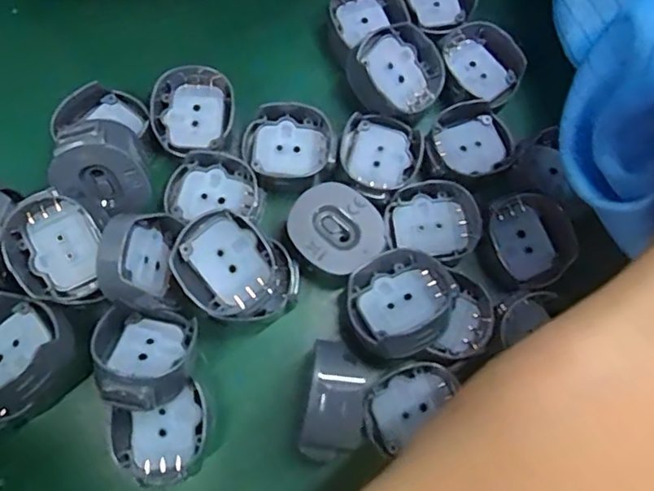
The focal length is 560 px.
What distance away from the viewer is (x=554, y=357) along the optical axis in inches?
3.22

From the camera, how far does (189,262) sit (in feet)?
0.500

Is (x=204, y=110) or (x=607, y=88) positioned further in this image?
(x=204, y=110)

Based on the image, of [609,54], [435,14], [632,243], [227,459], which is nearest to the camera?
[609,54]

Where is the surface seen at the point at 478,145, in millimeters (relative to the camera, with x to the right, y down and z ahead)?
(48, -31, 178)

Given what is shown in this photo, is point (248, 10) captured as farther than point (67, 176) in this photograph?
Yes

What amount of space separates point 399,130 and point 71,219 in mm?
99

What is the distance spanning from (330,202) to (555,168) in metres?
0.072

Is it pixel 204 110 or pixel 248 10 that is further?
pixel 248 10

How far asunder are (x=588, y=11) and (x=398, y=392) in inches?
4.76

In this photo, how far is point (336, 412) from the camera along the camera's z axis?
0.454ft

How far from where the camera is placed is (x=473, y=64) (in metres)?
0.185

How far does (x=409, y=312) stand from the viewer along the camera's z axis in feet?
0.493

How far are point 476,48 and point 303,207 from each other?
0.268 feet

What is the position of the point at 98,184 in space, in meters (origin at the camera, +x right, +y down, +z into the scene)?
(-0.064, -0.017, 0.159)

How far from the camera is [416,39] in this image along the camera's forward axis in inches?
6.91

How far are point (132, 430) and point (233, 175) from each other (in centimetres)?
7.6

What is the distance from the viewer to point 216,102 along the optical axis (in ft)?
0.578

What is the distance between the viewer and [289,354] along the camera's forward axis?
16.8cm

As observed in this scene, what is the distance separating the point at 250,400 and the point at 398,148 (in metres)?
0.088

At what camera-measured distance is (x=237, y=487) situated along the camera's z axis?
0.158 meters

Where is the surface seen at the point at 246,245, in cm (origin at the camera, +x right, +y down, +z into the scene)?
(-2.2, 0.0, 15.2)

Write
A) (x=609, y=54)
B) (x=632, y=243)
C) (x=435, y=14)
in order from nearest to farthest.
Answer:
(x=609, y=54)
(x=632, y=243)
(x=435, y=14)
